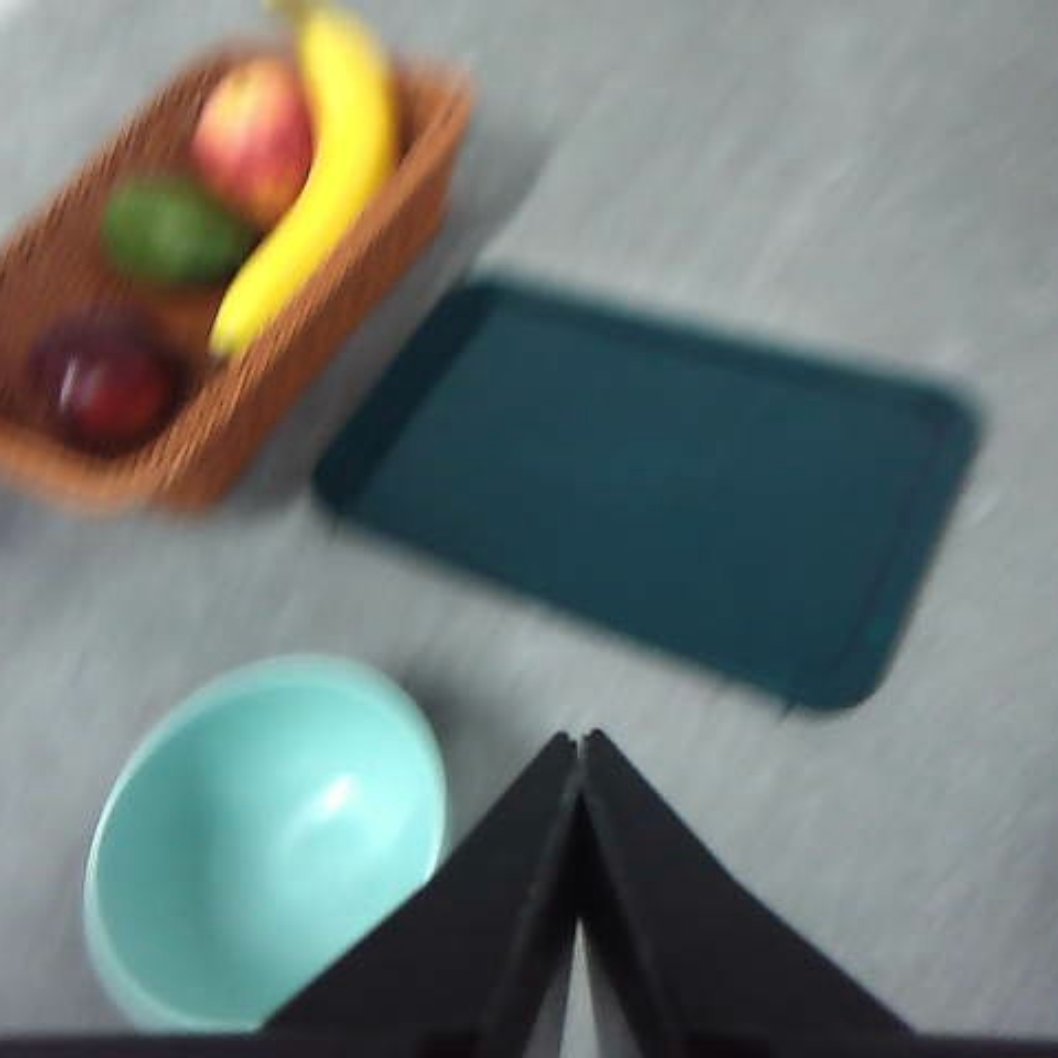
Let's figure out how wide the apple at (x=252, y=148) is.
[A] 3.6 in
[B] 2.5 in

B

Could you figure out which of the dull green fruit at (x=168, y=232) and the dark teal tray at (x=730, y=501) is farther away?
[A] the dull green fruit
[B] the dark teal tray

A

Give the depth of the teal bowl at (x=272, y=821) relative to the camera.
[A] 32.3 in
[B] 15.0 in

B

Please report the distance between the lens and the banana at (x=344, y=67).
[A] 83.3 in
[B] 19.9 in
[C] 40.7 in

B

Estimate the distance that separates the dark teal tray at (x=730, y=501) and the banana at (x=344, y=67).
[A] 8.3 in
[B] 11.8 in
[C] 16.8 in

B

